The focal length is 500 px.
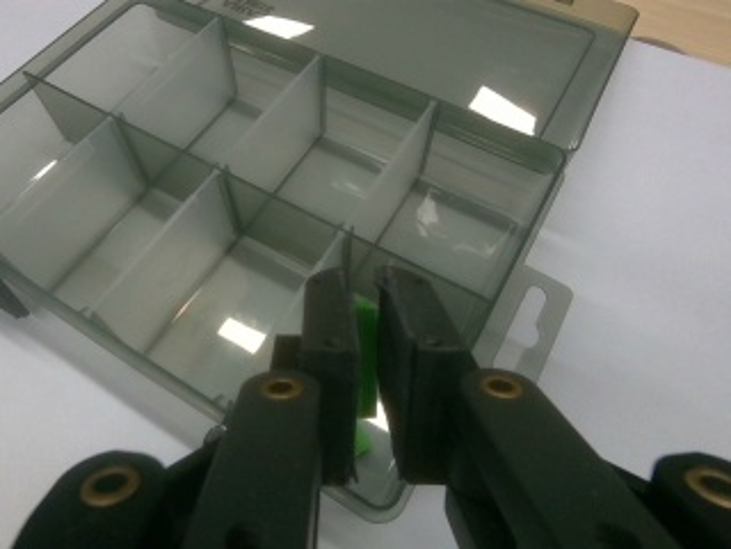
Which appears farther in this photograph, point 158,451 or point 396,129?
point 396,129

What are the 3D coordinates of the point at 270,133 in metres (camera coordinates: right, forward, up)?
(-0.035, 0.182, 0.052)

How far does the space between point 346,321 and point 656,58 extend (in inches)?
10.02

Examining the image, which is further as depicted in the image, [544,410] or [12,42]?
[12,42]

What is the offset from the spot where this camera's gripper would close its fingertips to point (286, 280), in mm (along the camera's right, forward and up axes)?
(-29, 76, 7)

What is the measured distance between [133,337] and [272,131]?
8.9cm

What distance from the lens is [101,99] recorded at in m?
0.212

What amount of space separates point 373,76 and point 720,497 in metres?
0.166

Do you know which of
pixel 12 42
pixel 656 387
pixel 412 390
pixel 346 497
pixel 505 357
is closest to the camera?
pixel 412 390

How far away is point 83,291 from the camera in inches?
7.13

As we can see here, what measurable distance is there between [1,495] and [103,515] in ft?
0.468

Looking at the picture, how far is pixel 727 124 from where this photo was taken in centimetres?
23.9

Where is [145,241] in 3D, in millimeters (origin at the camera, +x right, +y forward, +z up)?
(-89, 194, 13)

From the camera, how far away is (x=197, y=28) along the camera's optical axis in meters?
0.208

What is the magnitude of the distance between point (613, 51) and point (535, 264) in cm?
12.9

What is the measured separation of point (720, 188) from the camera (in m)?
0.222

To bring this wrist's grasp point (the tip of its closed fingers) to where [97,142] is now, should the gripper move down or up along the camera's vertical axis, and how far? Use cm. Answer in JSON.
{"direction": "up", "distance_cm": 5.6}

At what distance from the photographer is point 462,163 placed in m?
0.217

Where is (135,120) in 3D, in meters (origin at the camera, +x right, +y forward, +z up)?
(-0.087, 0.180, 0.058)

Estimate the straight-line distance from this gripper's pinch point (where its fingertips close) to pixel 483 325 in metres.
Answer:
0.046

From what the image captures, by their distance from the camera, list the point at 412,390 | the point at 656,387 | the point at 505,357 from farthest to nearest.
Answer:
the point at 656,387
the point at 505,357
the point at 412,390

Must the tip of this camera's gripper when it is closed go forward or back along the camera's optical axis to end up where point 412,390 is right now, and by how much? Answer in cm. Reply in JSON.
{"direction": "back", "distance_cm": 3.6}

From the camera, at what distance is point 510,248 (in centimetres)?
20.0

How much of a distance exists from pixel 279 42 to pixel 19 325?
0.488 feet

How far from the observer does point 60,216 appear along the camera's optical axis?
0.168 meters

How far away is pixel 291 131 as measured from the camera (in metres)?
0.195

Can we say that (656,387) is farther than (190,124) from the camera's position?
No
